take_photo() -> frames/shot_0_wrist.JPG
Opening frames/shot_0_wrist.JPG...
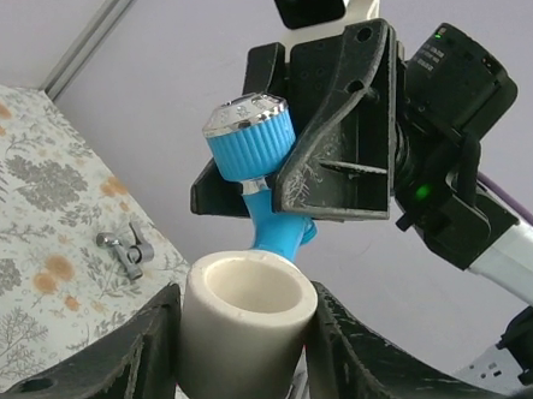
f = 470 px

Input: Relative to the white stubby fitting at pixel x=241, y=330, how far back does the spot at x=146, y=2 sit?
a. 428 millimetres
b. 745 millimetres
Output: b. 745 millimetres
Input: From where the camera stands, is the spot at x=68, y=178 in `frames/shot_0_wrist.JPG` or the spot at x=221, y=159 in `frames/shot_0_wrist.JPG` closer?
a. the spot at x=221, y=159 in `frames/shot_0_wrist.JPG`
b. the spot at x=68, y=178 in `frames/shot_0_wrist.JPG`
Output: a. the spot at x=221, y=159 in `frames/shot_0_wrist.JPG`
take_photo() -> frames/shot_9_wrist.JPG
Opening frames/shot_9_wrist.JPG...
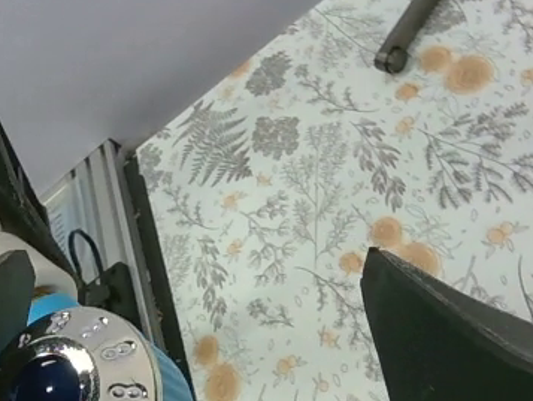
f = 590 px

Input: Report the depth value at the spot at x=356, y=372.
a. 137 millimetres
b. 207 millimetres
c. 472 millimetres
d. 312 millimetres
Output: c. 472 millimetres
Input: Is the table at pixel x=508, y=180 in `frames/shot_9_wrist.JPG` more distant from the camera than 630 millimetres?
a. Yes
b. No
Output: b. No
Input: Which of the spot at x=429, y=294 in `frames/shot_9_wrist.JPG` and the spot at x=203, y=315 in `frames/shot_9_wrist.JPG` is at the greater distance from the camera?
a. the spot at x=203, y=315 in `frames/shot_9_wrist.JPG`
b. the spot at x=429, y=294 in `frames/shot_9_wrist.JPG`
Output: a. the spot at x=203, y=315 in `frames/shot_9_wrist.JPG`
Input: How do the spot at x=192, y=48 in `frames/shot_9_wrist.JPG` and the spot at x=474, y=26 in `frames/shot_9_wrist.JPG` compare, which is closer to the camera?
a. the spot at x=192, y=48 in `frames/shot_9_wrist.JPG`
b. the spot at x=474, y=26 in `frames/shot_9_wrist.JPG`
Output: b. the spot at x=474, y=26 in `frames/shot_9_wrist.JPG`
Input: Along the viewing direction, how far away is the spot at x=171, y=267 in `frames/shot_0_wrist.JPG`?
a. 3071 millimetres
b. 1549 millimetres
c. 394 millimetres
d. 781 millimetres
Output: d. 781 millimetres
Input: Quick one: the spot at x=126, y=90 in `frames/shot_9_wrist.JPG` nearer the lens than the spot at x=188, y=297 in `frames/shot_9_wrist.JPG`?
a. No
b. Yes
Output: a. No
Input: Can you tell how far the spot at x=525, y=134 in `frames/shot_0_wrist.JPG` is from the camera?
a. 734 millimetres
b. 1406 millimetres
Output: a. 734 millimetres
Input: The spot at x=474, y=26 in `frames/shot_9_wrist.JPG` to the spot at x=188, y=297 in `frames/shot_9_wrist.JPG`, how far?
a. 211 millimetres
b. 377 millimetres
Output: b. 377 millimetres
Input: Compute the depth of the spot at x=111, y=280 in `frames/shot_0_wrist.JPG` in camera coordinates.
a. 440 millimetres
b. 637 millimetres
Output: b. 637 millimetres
